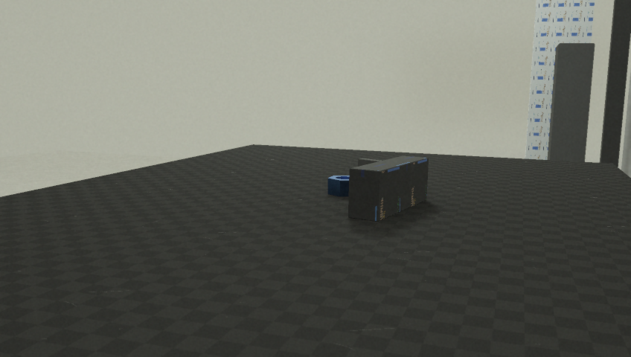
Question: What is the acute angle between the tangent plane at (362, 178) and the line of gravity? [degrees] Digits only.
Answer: 0

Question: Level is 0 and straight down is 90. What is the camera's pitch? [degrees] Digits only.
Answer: 9

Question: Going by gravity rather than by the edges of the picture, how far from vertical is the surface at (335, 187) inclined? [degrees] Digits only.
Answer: 0

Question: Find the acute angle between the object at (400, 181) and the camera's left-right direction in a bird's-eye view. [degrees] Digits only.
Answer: 60

